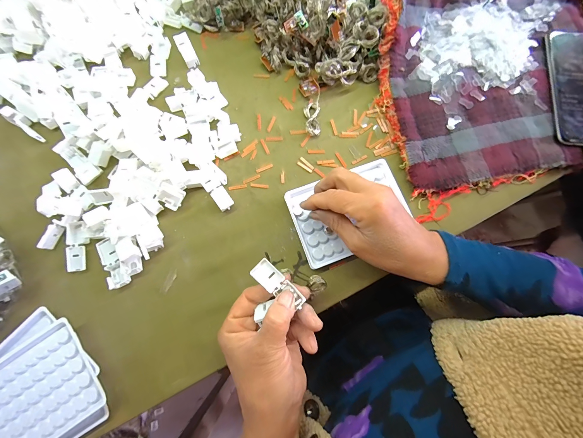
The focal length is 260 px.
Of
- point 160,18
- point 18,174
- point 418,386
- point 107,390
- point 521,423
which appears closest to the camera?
point 521,423

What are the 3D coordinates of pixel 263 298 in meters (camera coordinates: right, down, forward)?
(-0.026, 0.075, 0.246)

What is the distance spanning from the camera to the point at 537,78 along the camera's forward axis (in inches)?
13.37

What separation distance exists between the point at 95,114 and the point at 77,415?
1.068 ft

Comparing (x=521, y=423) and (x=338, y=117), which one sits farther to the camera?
(x=338, y=117)

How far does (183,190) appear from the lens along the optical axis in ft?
1.013

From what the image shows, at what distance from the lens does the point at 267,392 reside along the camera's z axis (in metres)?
0.205

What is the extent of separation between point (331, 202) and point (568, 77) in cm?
37.3

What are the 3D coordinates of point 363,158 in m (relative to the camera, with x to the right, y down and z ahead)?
(0.092, -0.077, 0.335)

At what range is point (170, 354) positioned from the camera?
27.8 cm

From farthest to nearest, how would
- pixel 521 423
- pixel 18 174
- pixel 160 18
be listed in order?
1. pixel 160 18
2. pixel 18 174
3. pixel 521 423

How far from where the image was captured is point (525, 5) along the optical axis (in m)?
0.370

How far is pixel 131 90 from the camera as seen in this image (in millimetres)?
336

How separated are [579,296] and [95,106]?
1.863ft

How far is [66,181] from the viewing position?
30.5 centimetres

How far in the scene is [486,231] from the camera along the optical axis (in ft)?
3.569

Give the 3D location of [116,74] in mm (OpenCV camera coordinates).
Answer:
(-228, -188, 342)

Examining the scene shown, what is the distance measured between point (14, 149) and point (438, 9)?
580 mm

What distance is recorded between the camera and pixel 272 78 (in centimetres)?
36.0

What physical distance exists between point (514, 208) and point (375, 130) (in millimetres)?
1091

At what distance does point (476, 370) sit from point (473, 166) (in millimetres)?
223

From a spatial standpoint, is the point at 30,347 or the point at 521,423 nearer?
the point at 521,423
